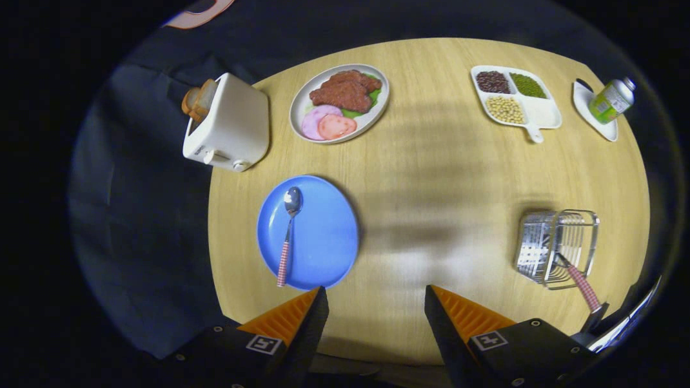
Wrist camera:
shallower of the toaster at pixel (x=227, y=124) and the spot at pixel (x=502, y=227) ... the spot at pixel (x=502, y=227)
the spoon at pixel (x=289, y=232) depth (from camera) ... 353 mm
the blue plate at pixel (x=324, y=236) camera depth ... 340 mm
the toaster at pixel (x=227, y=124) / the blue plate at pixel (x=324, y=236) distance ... 290 mm
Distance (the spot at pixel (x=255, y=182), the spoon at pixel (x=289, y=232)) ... 174 mm
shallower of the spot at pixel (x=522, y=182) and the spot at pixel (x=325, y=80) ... the spot at pixel (x=522, y=182)
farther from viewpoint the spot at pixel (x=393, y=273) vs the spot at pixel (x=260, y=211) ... the spot at pixel (x=260, y=211)
